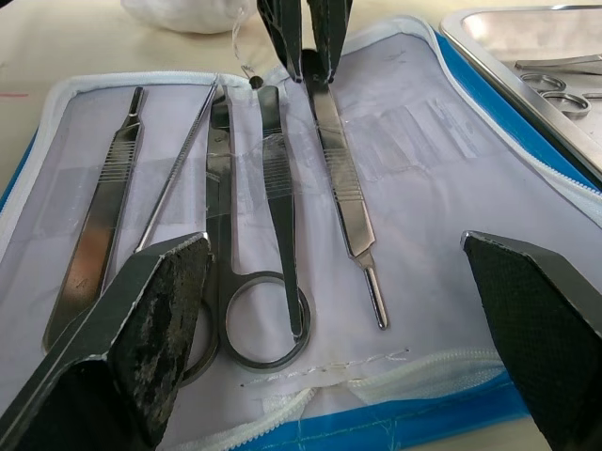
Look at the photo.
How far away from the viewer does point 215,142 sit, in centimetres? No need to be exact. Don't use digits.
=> fourteen centimetres
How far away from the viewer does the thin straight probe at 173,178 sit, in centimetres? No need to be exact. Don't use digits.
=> thirteen centimetres
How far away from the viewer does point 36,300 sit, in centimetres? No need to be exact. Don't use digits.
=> ten centimetres
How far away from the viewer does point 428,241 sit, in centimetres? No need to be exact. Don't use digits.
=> eleven centimetres
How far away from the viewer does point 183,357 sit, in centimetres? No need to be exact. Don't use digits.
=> eight centimetres
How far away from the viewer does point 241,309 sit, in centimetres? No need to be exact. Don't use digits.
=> ten centimetres
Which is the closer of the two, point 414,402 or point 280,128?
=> point 414,402
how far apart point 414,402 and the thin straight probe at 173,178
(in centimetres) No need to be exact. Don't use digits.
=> ten centimetres
